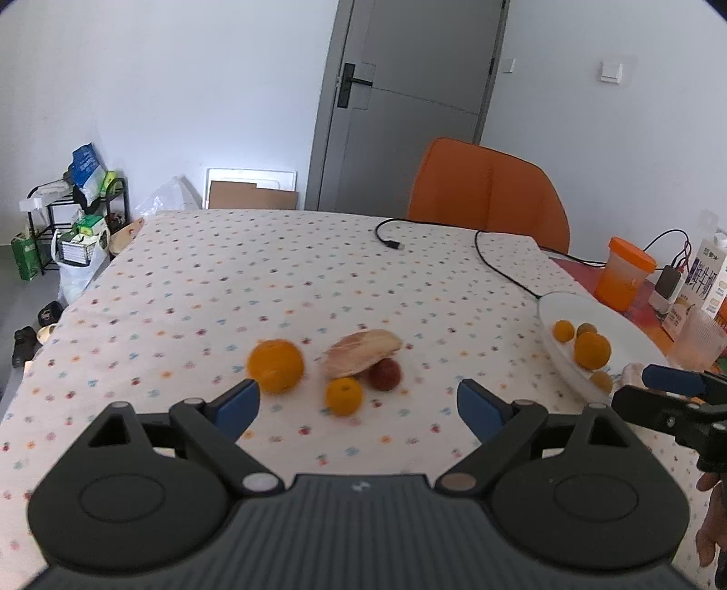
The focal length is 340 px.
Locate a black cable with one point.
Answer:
(481,253)

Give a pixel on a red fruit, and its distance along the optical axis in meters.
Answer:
(385, 374), 0.238 meters

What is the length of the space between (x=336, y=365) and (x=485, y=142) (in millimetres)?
1777

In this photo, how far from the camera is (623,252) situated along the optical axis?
0.432 meters

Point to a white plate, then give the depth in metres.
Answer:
(621, 331), 0.340 metres

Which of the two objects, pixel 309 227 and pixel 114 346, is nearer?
pixel 114 346

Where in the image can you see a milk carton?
(709, 277)

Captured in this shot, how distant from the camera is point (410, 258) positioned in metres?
0.447

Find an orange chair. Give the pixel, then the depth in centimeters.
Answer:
(491, 191), 79.0 centimeters

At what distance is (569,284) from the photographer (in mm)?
491

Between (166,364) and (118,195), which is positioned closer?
(166,364)

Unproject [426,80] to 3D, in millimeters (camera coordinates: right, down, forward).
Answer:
(327, -1124, 1412)

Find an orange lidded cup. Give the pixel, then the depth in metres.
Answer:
(624,275), 0.444 metres

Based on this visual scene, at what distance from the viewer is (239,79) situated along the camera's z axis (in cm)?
126.9

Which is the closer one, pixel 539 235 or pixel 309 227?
pixel 309 227

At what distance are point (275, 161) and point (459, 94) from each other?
1022 millimetres

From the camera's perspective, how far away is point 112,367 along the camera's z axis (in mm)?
203

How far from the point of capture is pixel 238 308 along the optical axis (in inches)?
11.57

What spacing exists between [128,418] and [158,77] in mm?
1814

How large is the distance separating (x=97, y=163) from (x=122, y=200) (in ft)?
0.879

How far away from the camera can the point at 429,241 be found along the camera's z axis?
0.510m

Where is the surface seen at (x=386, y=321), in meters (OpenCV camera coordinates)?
(0.023, 0.016, 0.319)

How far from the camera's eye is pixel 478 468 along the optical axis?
63mm
